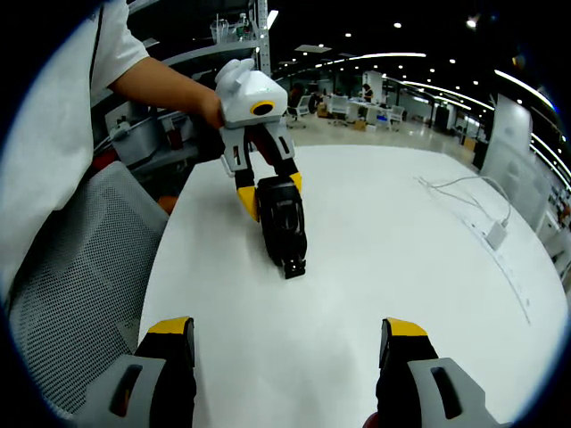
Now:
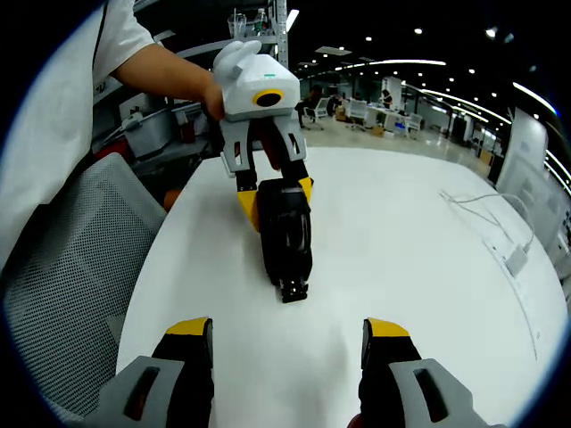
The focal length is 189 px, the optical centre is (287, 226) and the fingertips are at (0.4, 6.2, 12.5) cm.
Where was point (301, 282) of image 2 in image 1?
[299, 259]
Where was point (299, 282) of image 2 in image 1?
[297, 260]
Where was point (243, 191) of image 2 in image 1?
[243, 187]
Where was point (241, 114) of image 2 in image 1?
[239, 122]
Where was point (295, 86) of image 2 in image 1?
[284, 96]
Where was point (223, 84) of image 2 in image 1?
[223, 97]
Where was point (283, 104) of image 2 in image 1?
[274, 112]
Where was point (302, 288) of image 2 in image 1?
[300, 264]
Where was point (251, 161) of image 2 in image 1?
[248, 162]
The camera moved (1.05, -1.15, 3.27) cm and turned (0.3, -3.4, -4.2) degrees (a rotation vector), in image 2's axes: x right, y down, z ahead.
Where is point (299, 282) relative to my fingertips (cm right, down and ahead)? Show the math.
In image 1: (297, 260)
Lens distortion: small
Corrected for the turn = (297, 260) rotated by (-0.3, 3.4, 4.2) degrees = (306, 262)
Disparity in y = 262 − 282 = -20 px
Pixels from centre = 262 − 226 = 36 px
Depth = (focal length × move down − pixels from centre × move ahead) / disparity = (189 × (-1.15) − 36 × 3.27) / (-20) = (-217.35 − 117.72) / (-20) = -335.07 / (-20) = 16.8 cm
Right of the camera = (x − centre x) × depth / focal length = (299 − 287) × 16.8 / 189 = 1.1 cm
Down from the camera = (y − centre y) × depth / focal length = (282 − 226) × 16.8 / 189 = 5.0 cm
From the fingertips = (right, down, depth) − fingertips = (1.1, 5.0, 16.8) − (0.4, 6.2, 12.5) = (0.7, -1.2, 4.3) cm
Is that point where the fingertips would close? no
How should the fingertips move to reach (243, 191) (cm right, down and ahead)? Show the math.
In image 1: (243, 187)
Lens distortion: small
Corrected for the turn = (243, 187) rotated by (-0.3, 3.4, 4.2) degrees = (258, 186)
Disparity in x = 258 − 243 = 15 px
Pixels from centre = 258 − 287 = -29 px
Depth = (focal length × move right − pixels from centre × move ahead) / disparity = (189 × 1.05 − (-29) × 3.27) / 15 = (198.45 − (-94.83)) / 15 = 293.28 / 15 = 19.6 cm
Right of the camera ≈ -4.8 cm
Down from the camera ≈ -3.7 cm
From the fingertips = (right, down, depth) − fingertips = (-4.8, -3.7, 19.6) − (0.4, 6.2, 12.5) = (-5.2, -9.9, 7.1) cm
Is that point where the fingertips would close? no
